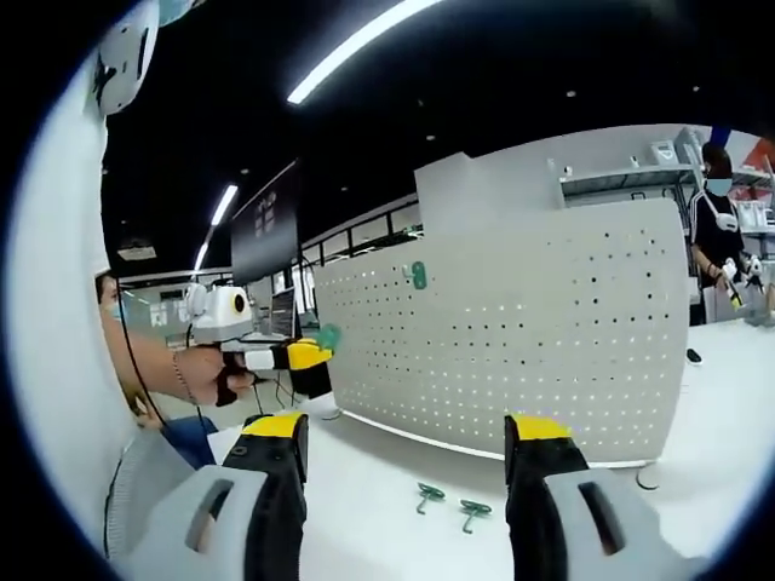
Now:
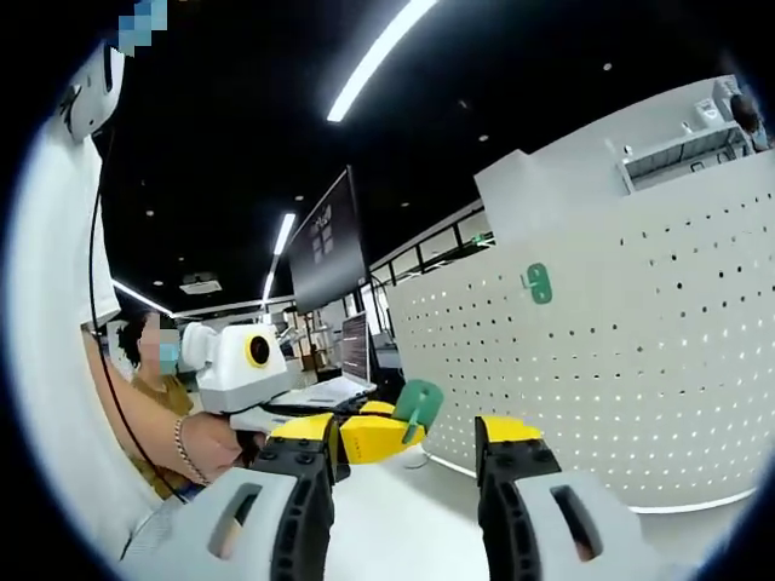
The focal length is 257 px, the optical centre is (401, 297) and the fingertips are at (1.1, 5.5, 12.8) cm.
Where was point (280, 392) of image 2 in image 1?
[247, 332]
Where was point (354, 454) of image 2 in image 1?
[293, 361]
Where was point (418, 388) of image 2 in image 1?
[328, 328]
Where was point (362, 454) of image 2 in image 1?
[297, 360]
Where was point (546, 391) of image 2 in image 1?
[451, 370]
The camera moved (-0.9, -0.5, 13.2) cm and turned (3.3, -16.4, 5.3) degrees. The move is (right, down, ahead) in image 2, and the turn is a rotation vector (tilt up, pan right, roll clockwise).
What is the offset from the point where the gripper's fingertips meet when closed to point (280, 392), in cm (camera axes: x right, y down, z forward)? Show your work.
Same point in image 1: (247, 332)
Lens distortion: too large to triangulate
Depth ~ 18.4 cm
Right of the camera ~ -10.0 cm
Down from the camera ~ 7.8 cm
From the fingertips = (right, down, depth) - fingertips = (-10.0, 7.8, 18.4) - (1.1, 5.5, 12.8) = (-11.1, 2.3, 5.6) cm
Would the fingertips close on that exact spot? no
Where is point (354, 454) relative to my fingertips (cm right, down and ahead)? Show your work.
Same point in image 1: (293, 361)
Lens distortion: too large to triangulate
Depth ~ 13.3 cm
Right of the camera ~ -2.9 cm
Down from the camera ~ 9.5 cm
From the fingertips = (right, down, depth) - fingertips = (-2.9, 9.5, 13.3) - (1.1, 5.5, 12.8) = (-4.0, 4.0, 0.5) cm
Would the fingertips close on that exact spot? no
